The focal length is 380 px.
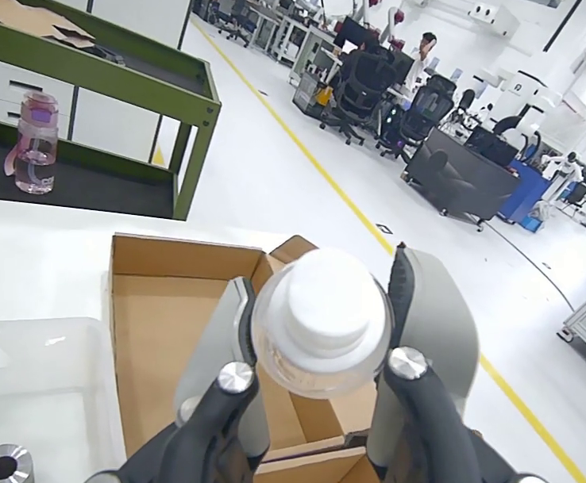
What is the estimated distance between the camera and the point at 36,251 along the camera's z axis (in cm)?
54.1

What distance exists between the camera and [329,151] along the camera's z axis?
3734 mm

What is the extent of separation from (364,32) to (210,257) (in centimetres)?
456.2

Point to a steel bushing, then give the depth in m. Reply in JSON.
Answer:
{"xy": [3, 479], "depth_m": 0.276}

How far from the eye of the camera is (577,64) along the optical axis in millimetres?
5851

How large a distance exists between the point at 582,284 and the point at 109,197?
4.918m

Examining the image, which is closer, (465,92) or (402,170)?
(465,92)

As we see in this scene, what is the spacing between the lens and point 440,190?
3.799 metres

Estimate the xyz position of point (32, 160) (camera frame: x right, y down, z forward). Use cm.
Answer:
(-57.0, -17.4, 90.0)

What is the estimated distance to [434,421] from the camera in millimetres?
70

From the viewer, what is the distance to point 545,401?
1784 mm

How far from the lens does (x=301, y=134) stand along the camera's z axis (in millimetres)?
3799

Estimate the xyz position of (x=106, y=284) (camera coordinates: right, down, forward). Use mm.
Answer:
(-251, 59, 534)

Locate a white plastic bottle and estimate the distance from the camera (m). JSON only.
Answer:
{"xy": [321, 332], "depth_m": 0.091}

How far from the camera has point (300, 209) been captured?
2399mm

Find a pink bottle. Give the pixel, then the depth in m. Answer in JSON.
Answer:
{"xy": [32, 143], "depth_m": 0.881}

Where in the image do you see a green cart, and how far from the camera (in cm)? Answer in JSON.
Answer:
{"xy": [29, 106], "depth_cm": 83.2}

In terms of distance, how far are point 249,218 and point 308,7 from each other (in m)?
5.695

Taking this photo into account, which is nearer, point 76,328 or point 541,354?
point 76,328

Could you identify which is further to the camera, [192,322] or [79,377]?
[192,322]

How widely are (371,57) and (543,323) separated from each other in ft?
10.493
